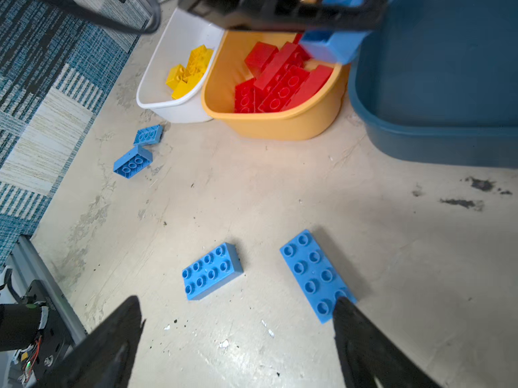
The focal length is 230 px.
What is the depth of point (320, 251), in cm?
19.5
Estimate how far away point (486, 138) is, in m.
0.127
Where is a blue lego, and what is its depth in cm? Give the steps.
Location: (322, 285)
Endpoints: (300, 287), (332, 265)
Span in pixels = √((332 − 300)² + (287 − 265)²) = 39 px
Physical span ≈ 3.1 cm
Distance = focal length × physical span ÷ span in pixels = 230 × 3.1 ÷ 39 = 18.3 cm
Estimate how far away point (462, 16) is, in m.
0.215
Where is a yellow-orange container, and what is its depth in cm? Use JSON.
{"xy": [295, 124], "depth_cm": 22.2}
